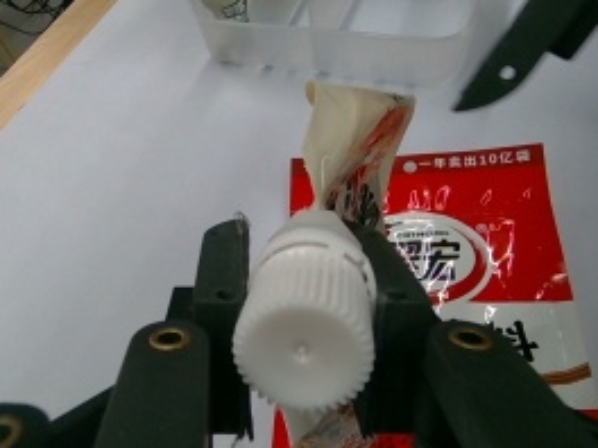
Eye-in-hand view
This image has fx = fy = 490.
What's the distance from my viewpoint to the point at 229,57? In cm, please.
The depth is 43.2 centimetres.
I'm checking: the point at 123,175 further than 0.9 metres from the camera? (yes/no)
No
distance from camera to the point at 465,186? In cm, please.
32.1 centimetres, roughly.
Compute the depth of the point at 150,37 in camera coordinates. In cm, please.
Close to 47.7 centimetres.
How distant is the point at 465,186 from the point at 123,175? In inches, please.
It's about 9.7 inches.
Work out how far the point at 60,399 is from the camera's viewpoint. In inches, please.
Depth: 10.8 inches.
